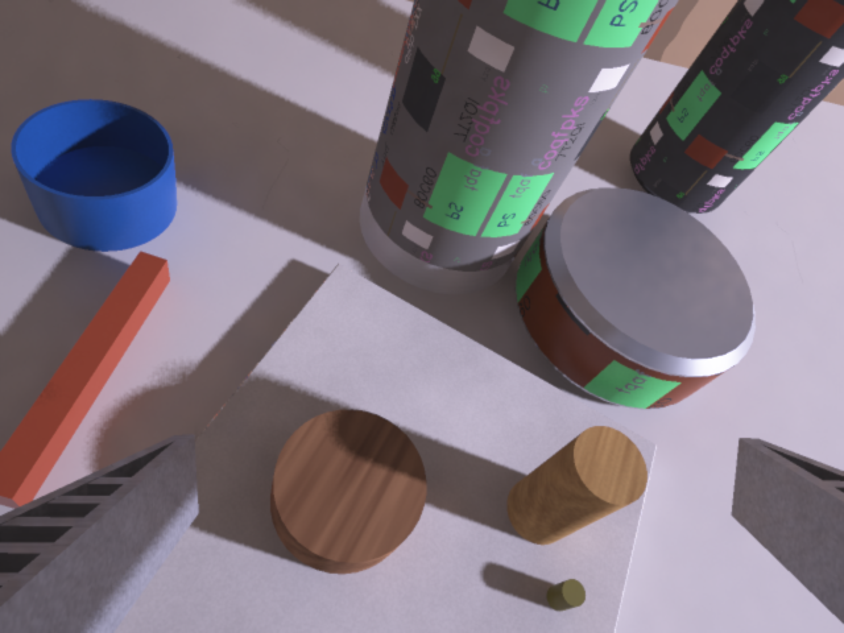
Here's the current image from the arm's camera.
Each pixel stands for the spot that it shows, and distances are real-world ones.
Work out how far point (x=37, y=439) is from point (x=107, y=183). Around 95 mm.
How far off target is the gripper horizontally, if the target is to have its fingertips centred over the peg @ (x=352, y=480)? Around 19 mm.
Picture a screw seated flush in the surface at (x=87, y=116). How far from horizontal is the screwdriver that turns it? Around 0°.
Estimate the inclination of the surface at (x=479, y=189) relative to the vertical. Around 0°.
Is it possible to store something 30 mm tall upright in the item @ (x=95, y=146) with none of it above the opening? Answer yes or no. No.
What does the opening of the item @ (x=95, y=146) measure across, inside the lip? Around 43 mm.
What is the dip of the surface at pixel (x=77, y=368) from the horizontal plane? Around 0°.
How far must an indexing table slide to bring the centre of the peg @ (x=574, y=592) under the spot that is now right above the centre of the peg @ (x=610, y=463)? Around 24 mm.
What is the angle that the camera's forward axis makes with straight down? Around 37°.
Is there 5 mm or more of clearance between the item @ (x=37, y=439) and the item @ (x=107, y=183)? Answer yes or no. Yes.
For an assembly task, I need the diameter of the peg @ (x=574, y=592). Around 7 mm.
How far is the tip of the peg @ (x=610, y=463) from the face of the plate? Around 42 mm.
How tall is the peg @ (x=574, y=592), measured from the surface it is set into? Around 10 mm.
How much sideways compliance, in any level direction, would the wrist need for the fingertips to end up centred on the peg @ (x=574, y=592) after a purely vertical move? Around 50 mm.
